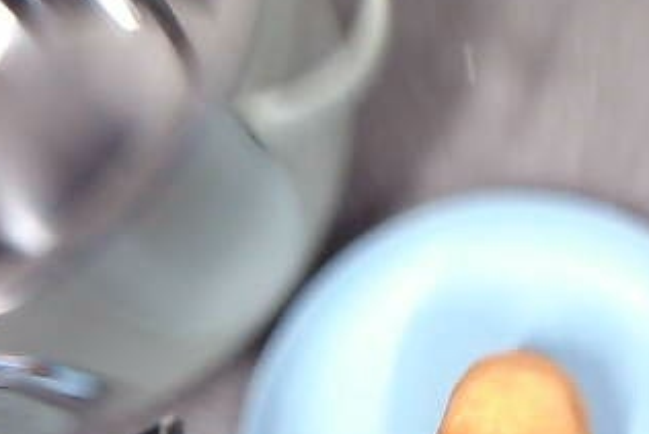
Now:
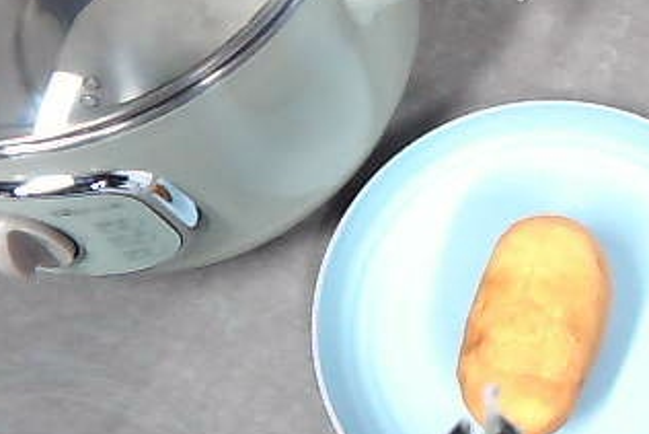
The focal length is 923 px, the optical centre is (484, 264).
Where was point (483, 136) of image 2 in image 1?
[433, 243]
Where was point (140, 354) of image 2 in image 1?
out of view
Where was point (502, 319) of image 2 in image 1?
out of view
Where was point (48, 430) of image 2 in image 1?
out of view
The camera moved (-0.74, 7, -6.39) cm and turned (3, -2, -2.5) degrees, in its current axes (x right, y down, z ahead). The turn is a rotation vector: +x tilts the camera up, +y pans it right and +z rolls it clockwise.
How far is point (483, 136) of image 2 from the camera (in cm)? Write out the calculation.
Match in image 1: (433, 243)
Lens distortion: small
Corrected for the turn = (433, 243) rotated by (-3, 2, 2.5) degrees = (465, 290)
Shift in y = 290 - 136 = 154 px
Pixels from centre = 290 - 264 = 26 px
Depth = (focal length * move down - pixels from centre * move ahead) / shift = (923 * 7 - 26 * (-6.39)) / 154 = (6461 - (-166.14)) / 154 = 6627.14 / 154 = 43.0 cm
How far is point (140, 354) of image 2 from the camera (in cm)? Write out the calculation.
Match in image 1: out of view, so can't triangulate
Estimated depth ~ 42.9 cm
